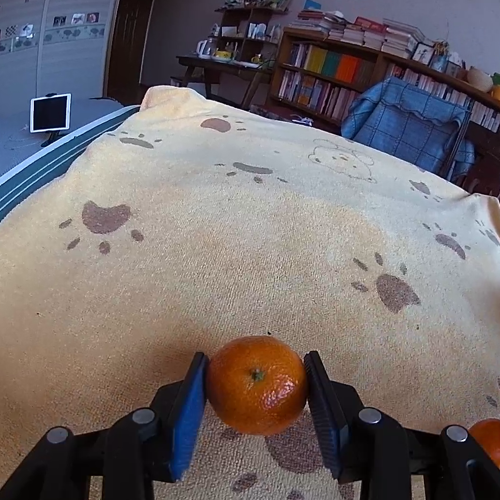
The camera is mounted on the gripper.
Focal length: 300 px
**Planning a pinch grasp on the tangerine: how wide is it?**
about 0.037 m

**Compare the blue cloth with the tangerine: which one is closer to the camera?**
the tangerine

**At what distance from the camera does the yellow paw-print blanket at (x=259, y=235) appear?**
about 0.224 m

